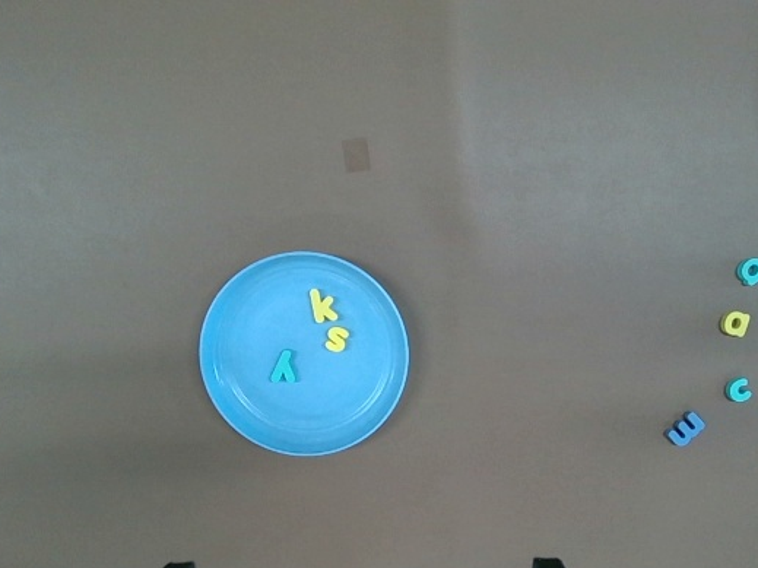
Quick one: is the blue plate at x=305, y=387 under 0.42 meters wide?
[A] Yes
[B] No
[A]
